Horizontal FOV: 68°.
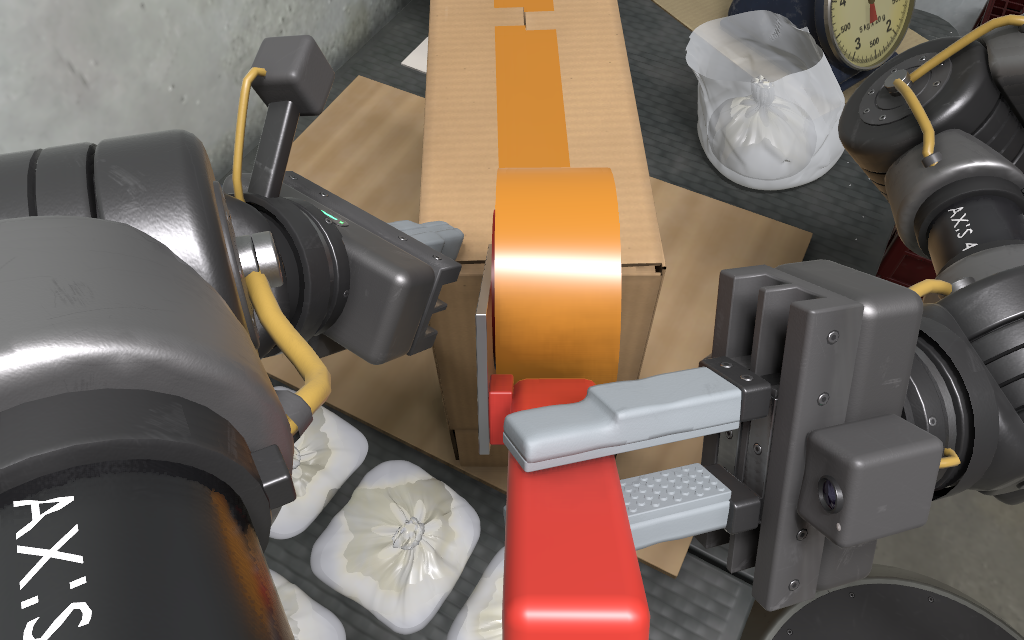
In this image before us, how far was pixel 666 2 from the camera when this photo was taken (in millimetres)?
1113

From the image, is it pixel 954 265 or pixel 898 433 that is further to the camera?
pixel 954 265

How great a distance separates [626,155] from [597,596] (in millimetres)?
383

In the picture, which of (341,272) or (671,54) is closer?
(341,272)

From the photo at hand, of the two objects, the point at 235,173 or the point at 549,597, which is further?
the point at 235,173

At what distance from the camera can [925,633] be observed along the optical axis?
1066mm

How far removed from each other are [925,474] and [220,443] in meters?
0.204

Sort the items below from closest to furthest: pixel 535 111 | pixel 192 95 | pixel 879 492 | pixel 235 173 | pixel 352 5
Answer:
pixel 879 492, pixel 235 173, pixel 535 111, pixel 192 95, pixel 352 5

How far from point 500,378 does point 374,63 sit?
34.35 inches

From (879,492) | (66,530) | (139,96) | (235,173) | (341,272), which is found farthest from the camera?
(139,96)

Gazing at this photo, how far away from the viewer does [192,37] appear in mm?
820

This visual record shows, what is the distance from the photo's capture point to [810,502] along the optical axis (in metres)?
0.239

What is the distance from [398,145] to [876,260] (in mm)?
578

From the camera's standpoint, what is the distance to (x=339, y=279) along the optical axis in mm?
320

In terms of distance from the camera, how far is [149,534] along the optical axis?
0.110 meters

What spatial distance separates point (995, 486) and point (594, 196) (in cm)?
18.2

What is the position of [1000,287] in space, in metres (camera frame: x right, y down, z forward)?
(0.187, -0.012, 0.288)

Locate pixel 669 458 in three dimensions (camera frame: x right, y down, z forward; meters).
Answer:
(0.147, 0.129, 0.701)

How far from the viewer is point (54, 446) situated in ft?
0.374

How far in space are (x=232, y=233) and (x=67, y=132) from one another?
0.672 meters

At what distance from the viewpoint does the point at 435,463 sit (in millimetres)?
713

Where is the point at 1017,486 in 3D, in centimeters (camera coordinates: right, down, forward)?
(19.7, 6.5, 29.4)

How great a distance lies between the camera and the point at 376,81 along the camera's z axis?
3.320 ft
